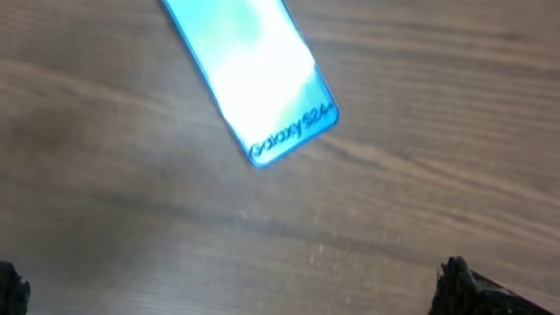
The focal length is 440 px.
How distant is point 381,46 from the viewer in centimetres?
34.0

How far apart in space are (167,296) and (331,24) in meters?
0.231

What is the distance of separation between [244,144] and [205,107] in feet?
0.125

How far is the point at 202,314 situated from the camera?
1.042 ft

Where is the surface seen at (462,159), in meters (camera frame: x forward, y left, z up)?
(0.370, -0.146, -0.001)

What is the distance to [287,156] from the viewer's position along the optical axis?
0.325m

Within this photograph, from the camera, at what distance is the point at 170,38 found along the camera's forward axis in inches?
11.47

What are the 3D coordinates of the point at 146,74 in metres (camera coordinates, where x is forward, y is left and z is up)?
(0.289, 0.092, 0.057)

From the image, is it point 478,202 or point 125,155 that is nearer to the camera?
point 125,155

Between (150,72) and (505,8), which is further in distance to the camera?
(505,8)

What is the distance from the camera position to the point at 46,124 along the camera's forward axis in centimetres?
27.3

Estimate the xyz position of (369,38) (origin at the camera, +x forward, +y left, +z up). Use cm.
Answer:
(33.6, -6.7, 9.1)

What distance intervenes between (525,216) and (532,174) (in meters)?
0.036

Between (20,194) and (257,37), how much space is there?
0.191 m

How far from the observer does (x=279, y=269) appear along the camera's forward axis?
33.2 cm

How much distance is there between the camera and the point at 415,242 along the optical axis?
0.364 m

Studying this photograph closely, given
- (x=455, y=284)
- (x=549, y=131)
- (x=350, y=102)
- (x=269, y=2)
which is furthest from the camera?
(x=549, y=131)

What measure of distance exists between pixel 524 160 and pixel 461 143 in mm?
64

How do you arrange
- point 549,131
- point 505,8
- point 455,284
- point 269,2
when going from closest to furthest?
point 455,284 < point 269,2 < point 505,8 < point 549,131

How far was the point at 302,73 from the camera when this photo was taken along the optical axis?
0.313m

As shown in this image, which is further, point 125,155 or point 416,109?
point 416,109

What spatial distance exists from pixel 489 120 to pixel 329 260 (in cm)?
17.6

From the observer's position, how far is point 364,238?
350 mm
